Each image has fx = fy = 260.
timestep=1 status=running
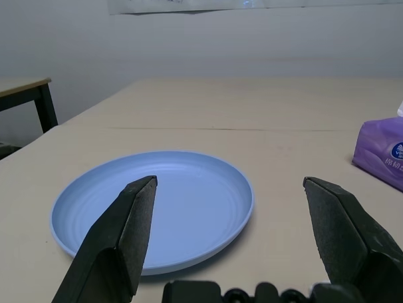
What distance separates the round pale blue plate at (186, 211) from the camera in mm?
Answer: 261 mm
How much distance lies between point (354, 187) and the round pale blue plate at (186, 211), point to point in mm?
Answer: 200 mm
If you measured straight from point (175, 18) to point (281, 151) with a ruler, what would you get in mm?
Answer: 1212 mm
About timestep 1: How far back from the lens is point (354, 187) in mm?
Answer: 300 mm
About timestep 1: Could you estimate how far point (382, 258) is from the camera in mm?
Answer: 69 mm
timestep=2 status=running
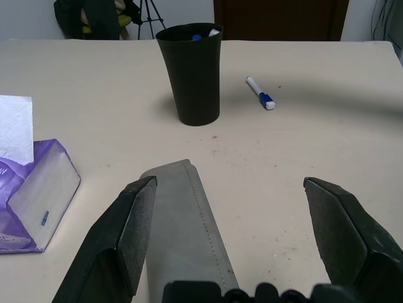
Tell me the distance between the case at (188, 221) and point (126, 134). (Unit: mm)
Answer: 202 mm
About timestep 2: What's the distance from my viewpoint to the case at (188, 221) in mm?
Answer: 201 mm
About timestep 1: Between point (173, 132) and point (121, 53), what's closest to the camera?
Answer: Point (173, 132)
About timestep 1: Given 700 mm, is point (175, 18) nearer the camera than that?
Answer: No
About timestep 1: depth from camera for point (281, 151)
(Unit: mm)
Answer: 394 mm
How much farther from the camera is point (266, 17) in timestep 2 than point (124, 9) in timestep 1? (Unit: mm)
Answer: 537 mm
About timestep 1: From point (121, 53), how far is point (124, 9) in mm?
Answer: 220 mm
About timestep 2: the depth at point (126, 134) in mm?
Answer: 363 mm
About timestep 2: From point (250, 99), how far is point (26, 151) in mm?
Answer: 299 mm
